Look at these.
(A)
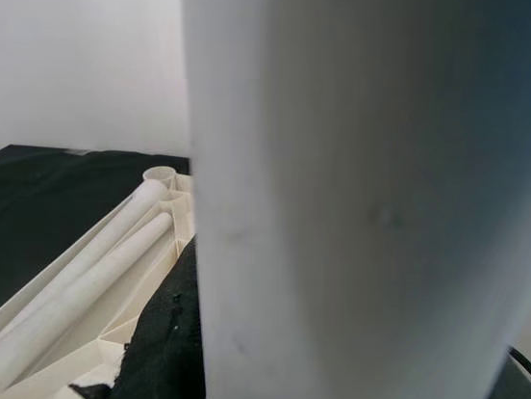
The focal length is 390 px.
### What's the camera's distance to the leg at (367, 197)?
4.9 centimeters

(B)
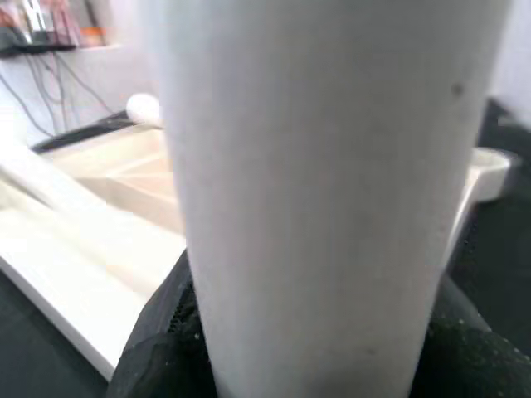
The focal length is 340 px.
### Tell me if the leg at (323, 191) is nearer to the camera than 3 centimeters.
no

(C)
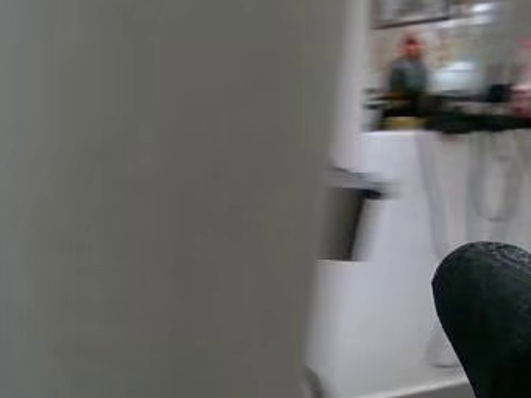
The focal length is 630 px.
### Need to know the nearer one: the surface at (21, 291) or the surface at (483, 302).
the surface at (21, 291)

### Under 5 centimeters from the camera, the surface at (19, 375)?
no

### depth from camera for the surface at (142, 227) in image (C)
5.4 centimeters

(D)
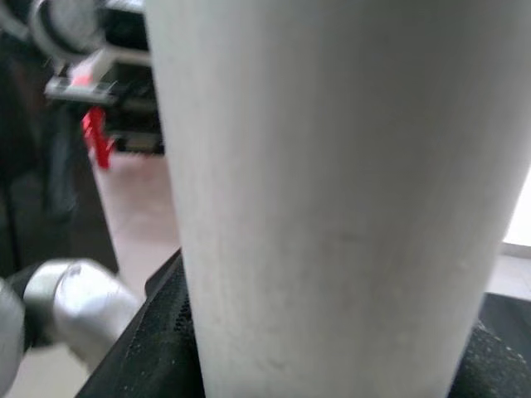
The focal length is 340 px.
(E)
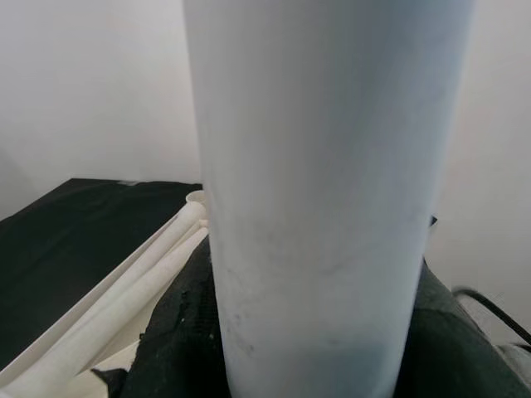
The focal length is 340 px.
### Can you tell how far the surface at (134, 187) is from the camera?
87.2 centimeters

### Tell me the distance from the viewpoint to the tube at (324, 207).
5.3 centimeters

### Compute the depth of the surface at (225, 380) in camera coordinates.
6.3 centimeters

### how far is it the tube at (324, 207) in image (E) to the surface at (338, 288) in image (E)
1.5 centimeters

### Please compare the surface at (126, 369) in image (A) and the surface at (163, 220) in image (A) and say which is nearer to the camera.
the surface at (126, 369) in image (A)

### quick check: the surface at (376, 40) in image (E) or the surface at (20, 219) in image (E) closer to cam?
the surface at (376, 40) in image (E)

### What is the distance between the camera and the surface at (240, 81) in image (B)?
4.3 centimeters

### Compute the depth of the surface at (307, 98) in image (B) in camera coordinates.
4.2 centimeters

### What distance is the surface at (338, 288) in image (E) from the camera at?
5.8 centimeters

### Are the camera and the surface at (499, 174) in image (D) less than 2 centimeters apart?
no

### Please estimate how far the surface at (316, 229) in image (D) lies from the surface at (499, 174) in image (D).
2.7 centimeters

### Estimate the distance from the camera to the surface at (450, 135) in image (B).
4.6 centimeters

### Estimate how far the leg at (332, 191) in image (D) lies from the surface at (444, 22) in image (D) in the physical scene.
2.4 centimeters

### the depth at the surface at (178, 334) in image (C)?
5.7 centimeters

